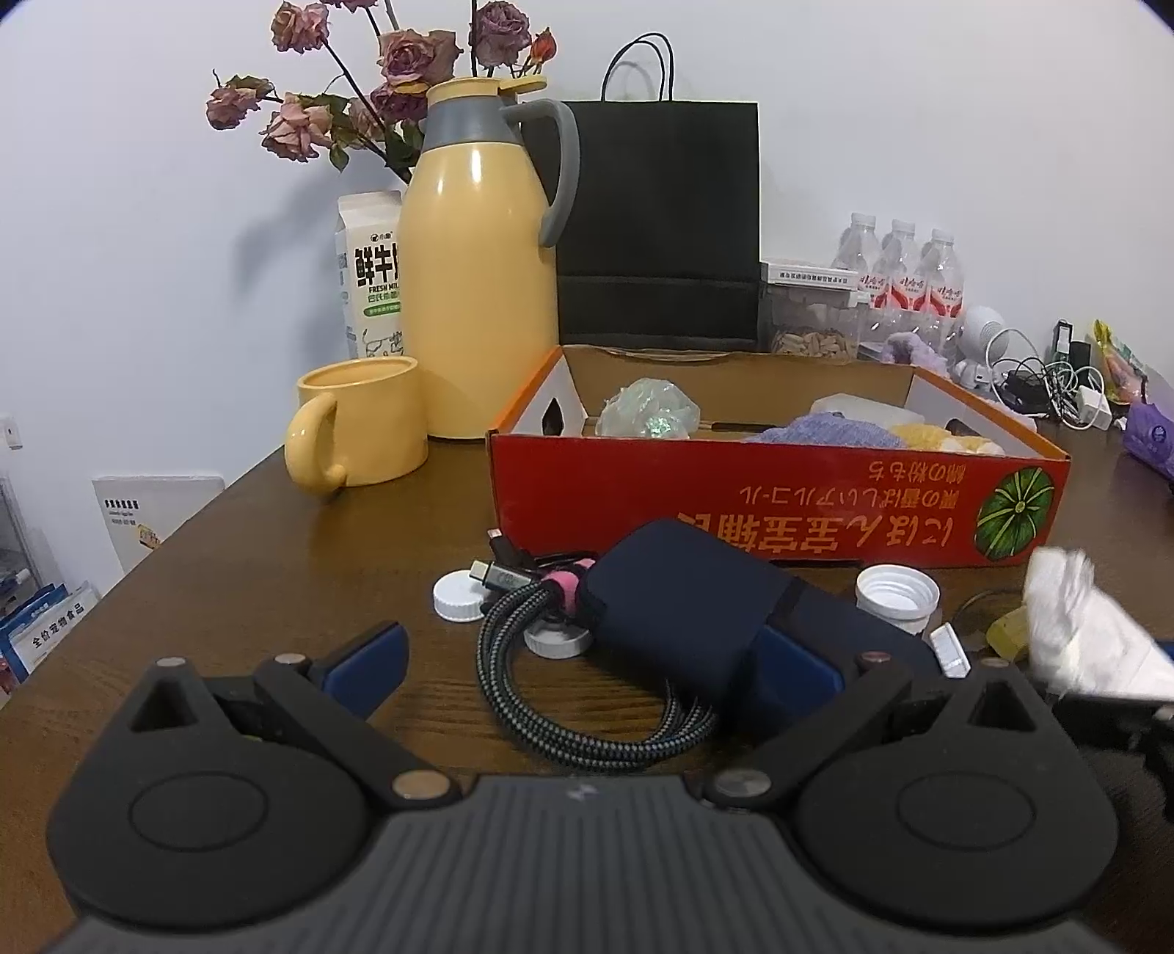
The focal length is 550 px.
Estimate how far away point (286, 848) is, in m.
0.042
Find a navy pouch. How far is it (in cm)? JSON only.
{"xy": [682, 609], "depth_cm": 18.4}
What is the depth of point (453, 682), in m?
0.203
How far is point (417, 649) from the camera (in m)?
0.221
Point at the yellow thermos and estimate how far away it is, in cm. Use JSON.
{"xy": [480, 257], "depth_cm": 39.0}
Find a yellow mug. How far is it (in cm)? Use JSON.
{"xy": [356, 425], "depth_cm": 35.2}
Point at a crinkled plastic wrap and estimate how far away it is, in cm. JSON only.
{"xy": [649, 418], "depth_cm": 36.4}
